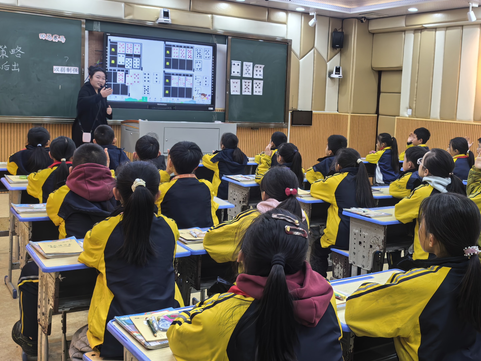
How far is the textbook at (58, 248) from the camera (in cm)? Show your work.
Edges: (38, 250), (81, 244)
Actual span ≈ 18.1 cm
Apparent span = √((81 - 38)² + (250 - 244)²) = 43 px
Focal length ≈ 570 px
Depth = focal length · actual span / apparent span = 570 · 18.1 / 43 = 239.9 cm
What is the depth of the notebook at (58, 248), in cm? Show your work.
Edges: (39, 251), (81, 244)
Actual span ≈ 17.9 cm
Apparent span = √((81 - 39)² + (251 - 244)²) = 43 px
Depth = focal length · actual span / apparent span = 570 · 17.9 / 43 = 237.3 cm
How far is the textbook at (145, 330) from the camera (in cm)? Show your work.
Edges: (113, 319), (191, 307)
Actual span ≈ 22.5 cm
Apparent span = √((191 - 113)² + (319 - 307)²) = 79 px
Depth = focal length · actual span / apparent span = 570 · 22.5 / 79 = 162.3 cm
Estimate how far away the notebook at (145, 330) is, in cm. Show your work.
Edges: (113, 319), (191, 307)
Actual span ≈ 22.7 cm
Apparent span = √((191 - 113)² + (319 - 307)²) = 79 px
Depth = focal length · actual span / apparent span = 570 · 22.7 / 79 = 163.8 cm
